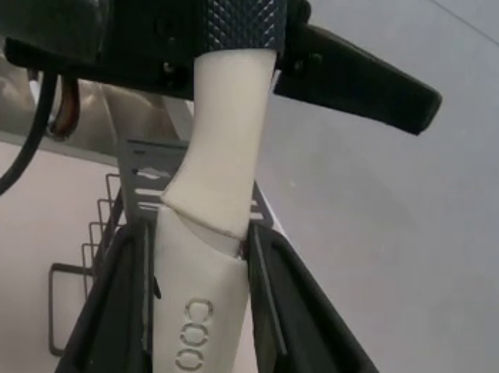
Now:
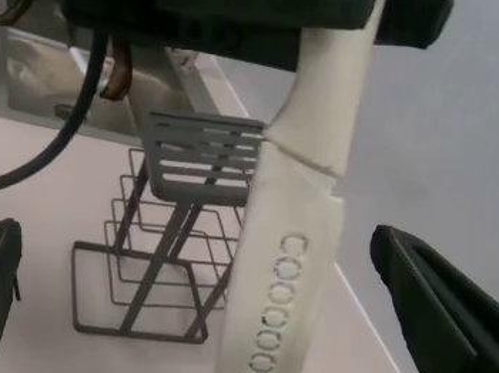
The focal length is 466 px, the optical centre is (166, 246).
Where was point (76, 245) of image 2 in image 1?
[53, 267]
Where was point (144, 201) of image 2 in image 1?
[121, 224]
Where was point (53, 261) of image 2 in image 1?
[30, 283]
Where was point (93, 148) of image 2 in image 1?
[73, 169]
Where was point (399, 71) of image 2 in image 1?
hidden
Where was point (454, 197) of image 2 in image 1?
[426, 221]
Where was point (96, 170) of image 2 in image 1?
[76, 190]
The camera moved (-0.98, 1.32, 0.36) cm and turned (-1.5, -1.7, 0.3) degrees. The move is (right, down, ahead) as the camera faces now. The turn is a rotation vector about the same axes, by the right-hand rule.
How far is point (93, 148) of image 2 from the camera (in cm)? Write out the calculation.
In image 1: (73, 169)
Lens distortion: small
Without the rotation = (73, 169) rotated by (1.5, 1.7, -0.3) degrees = (86, 157)
Shift in y = 157 - 148 = 9 px, too small to triangulate
Depth: about 73.1 cm
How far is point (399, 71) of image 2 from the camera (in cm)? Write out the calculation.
In image 1: hidden, so can't triangulate
Depth: about 67.6 cm
